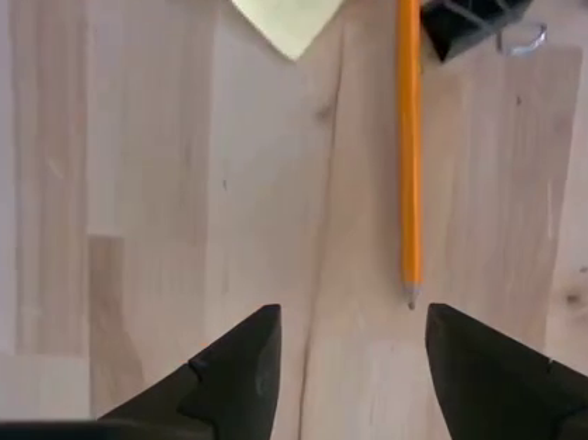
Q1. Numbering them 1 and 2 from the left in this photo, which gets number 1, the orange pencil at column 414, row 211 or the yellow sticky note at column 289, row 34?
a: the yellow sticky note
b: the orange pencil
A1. a

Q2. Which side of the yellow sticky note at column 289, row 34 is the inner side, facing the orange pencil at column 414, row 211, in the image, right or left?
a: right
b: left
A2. a

